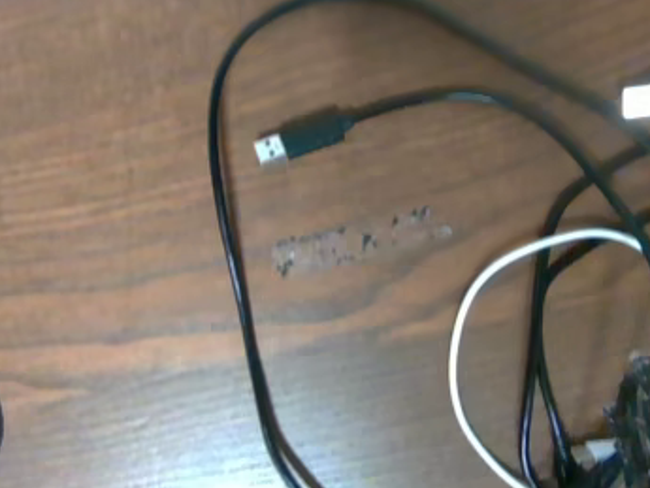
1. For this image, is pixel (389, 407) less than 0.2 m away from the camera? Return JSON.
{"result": false}
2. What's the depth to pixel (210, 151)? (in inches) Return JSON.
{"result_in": 11.1}
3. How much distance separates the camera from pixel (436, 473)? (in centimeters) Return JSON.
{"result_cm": 27.9}
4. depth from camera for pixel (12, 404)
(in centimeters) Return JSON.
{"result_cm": 28.8}
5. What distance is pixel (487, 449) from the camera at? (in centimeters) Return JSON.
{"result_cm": 27.8}
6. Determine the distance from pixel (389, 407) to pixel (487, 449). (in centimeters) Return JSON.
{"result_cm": 4.6}
